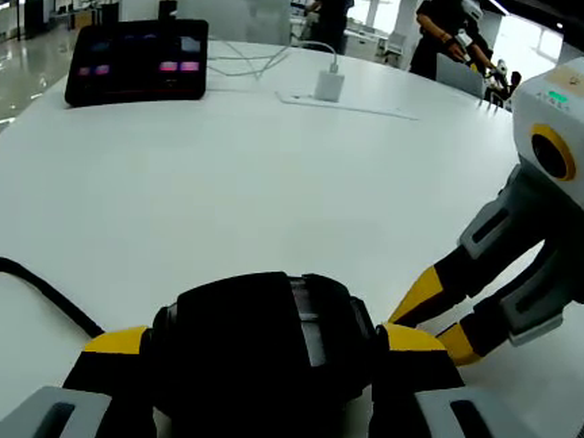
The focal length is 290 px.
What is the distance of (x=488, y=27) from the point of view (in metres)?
3.733

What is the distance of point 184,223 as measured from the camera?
21.3 centimetres

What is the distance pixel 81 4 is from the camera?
9.462 feet

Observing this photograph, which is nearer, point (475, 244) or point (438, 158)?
point (475, 244)

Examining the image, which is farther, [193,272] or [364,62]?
[364,62]

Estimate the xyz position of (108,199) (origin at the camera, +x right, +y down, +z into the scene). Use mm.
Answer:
(-158, -15, 211)

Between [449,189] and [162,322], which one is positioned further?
[449,189]

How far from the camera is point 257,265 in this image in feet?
0.657

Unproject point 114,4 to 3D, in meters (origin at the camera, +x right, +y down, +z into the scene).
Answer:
(-2.783, -3.378, 2.910)

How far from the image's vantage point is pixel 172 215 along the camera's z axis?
8.49 inches

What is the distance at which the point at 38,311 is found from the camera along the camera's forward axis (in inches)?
4.79

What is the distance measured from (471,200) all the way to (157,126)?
427 millimetres

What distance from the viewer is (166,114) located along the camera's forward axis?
34.6 cm

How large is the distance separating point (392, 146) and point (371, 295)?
0.278m

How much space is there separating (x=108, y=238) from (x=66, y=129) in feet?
0.759

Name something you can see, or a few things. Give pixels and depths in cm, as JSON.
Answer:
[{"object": "black tape measure", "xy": [260, 358], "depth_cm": 7.6}]

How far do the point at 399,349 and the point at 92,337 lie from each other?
148mm

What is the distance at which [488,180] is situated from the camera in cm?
40.8
